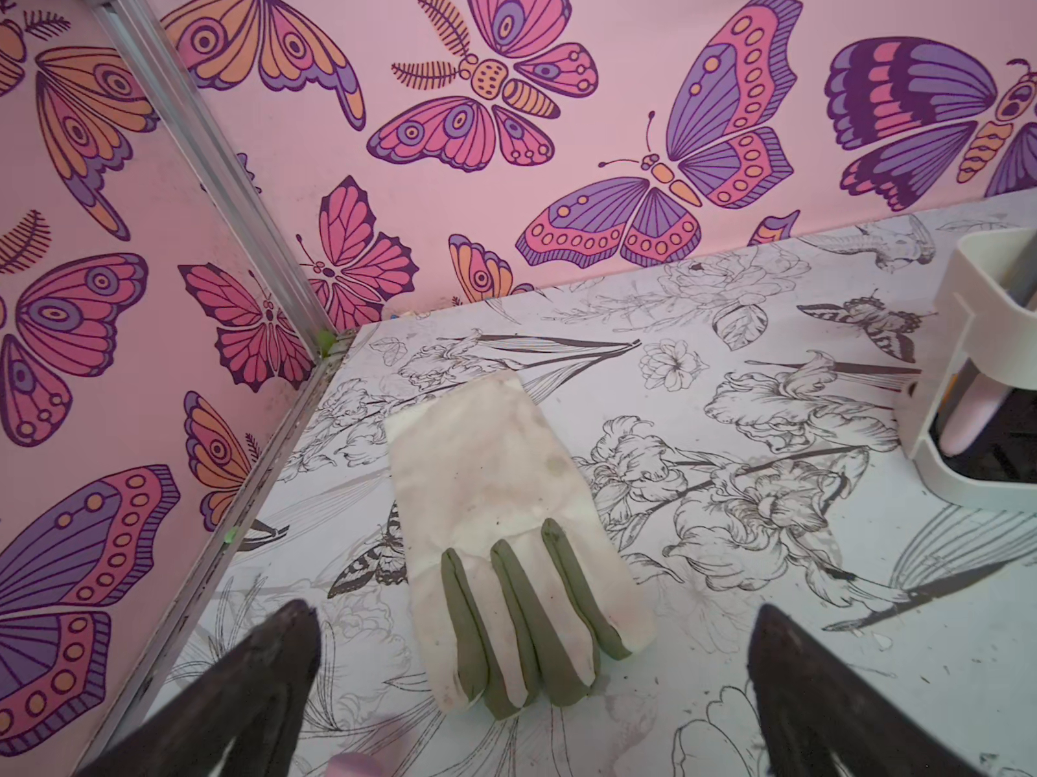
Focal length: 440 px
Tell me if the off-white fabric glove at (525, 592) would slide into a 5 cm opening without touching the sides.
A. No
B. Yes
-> A
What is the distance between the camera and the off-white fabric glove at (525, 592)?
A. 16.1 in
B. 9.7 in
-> B
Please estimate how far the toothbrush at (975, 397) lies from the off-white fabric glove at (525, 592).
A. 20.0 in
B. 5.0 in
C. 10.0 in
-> C
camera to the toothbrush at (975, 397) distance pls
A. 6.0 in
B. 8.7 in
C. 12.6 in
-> B
